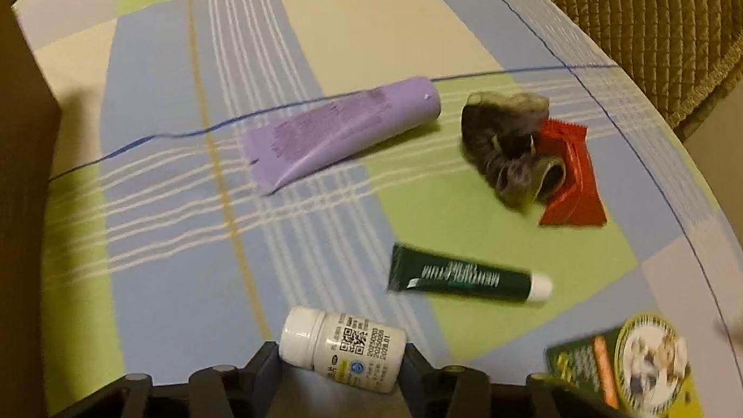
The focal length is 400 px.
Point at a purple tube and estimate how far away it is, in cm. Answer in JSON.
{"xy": [343, 131], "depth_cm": 20.2}
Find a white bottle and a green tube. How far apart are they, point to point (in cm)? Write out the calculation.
White bottle: at (343, 346), depth ~ 13.9 cm
Green tube: at (466, 276), depth ~ 17.8 cm
Offset across the image ~ 6.1 cm
Depth offset = 17.8 - 13.9 = 3.9 cm
Total distance = sqrt(offset across the image**2 + depth offset**2) = sqrt(6.1**2 + 3.9**2) = 7.2 cm
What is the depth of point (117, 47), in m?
0.24
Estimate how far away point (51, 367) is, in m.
0.15
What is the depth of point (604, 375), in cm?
17.3
